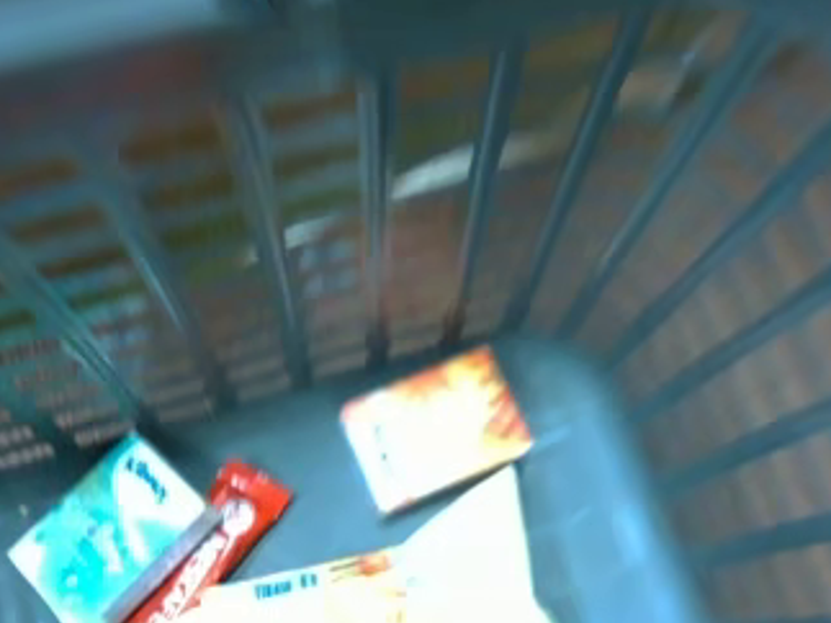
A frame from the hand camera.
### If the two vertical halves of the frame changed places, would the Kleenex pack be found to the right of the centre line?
yes

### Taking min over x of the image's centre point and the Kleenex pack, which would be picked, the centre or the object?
the object

